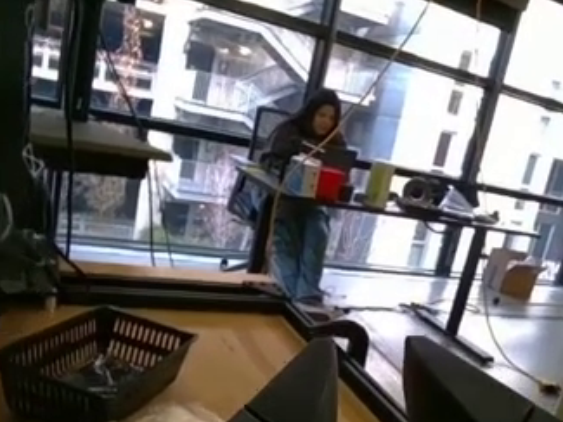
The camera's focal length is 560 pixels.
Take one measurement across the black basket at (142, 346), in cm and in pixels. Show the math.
True size ≈ 16.6 cm
Edge pixels: (9, 405), (182, 332)
Size in the image = √((182 - 9)² + (405 - 332)²) = 188 px
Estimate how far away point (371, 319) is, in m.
3.460
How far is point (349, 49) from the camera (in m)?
3.676
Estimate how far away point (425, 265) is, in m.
4.247
